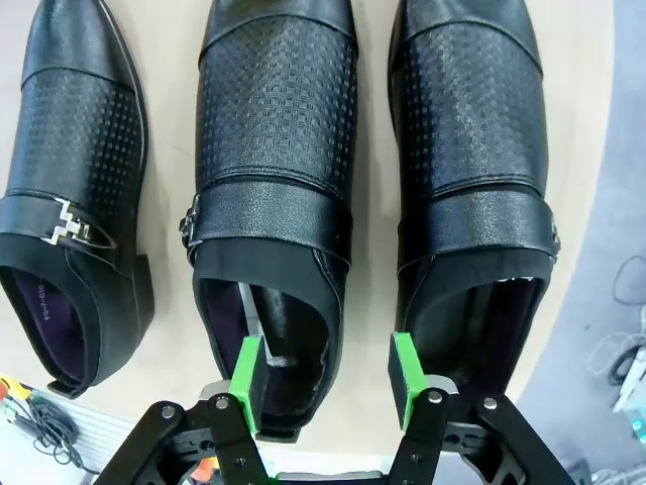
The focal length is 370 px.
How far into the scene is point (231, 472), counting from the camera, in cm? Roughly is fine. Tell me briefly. The distance between the lens and point (231, 472) is 7 centimeters.
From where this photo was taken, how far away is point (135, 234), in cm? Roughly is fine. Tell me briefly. The estimated depth of point (135, 234) from the camera is 23 centimeters.
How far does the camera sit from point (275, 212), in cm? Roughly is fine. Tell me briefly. The depth of point (275, 212) is 14 centimeters.
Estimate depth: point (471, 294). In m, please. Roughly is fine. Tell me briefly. The camera is separated from point (471, 294) by 0.20 meters.
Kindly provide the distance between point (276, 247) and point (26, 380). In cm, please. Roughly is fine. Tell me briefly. The vector from point (276, 247) to point (26, 380) has a length of 48 centimeters.
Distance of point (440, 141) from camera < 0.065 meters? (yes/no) No.
